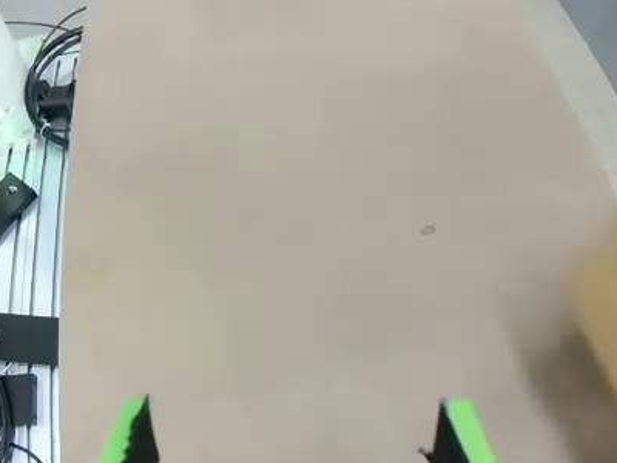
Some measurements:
**Question:** distance from camera to pixel column 266, row 48? Measure in cm. Number only.
**Answer:** 63.0

**Question:** what is distance of pixel column 269, row 329 to the camera
Measure in cm. Number only.
**Answer:** 46.7

**Question:** Which is at less depth: pixel column 37, row 224 or pixel column 512, row 144?
**Answer:** pixel column 512, row 144

**Question:** Please report the distance between the lens and pixel column 529, row 431. Measure in cm. Number only.
**Answer:** 41.2

**Question:** Measure pixel column 512, row 144 to pixel column 266, row 48, straight line. Measure in cm. Number only.
**Answer:** 29.6

